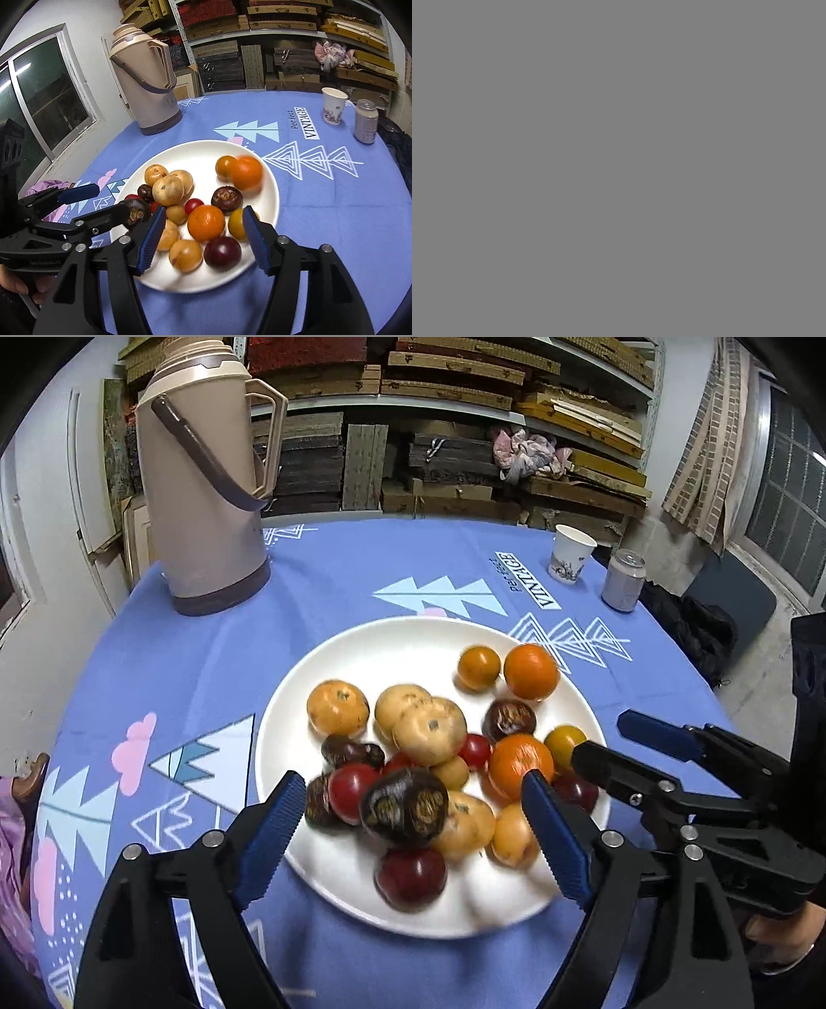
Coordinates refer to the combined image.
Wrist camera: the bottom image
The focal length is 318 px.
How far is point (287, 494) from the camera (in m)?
1.057
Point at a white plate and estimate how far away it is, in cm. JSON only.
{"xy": [331, 668], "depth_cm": 25.7}
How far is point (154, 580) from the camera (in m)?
0.385
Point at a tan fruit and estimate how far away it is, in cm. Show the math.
Pixel: (430, 731)
Endpoints: (409, 757), (454, 703)
Size in pixels = sqrt((454 - 409)^2 + (757 - 703)^2) = 70 px
Real size ≈ 4.3 cm
Distance from the camera = focal length * real size / size in pixels = 318 * 4.3 / 70 = 19.5 cm
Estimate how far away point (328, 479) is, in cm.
105.6
